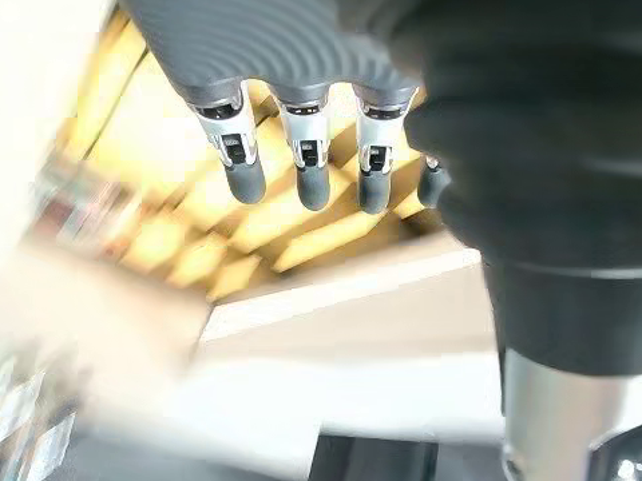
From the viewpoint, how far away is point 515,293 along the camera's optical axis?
0.210 feet

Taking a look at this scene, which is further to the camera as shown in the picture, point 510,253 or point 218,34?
point 218,34

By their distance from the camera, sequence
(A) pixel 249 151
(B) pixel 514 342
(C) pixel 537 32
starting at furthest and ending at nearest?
(A) pixel 249 151
(B) pixel 514 342
(C) pixel 537 32

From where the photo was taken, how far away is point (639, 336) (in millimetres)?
57

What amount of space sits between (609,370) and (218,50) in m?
0.089

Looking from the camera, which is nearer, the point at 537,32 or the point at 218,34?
the point at 537,32

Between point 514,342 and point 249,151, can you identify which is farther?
point 249,151

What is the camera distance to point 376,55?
86mm

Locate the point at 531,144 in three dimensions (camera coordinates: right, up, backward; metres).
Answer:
(0.025, 0.011, -0.051)

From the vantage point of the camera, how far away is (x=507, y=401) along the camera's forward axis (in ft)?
0.254

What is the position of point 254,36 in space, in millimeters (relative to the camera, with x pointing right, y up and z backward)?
(-12, 36, -82)

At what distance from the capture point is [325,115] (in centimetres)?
14.9

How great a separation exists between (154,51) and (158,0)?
0.066 ft

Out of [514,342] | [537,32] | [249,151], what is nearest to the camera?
[537,32]

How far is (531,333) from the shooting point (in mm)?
65

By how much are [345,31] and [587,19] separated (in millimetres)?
37

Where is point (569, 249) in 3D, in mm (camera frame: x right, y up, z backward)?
(33, -1, -54)

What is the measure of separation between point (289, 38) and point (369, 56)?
0.051 feet

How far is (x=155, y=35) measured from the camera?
0.086 metres

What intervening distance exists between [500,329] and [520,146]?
0.116 feet

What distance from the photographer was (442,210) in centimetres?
6.8

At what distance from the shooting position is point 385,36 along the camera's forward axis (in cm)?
6.1
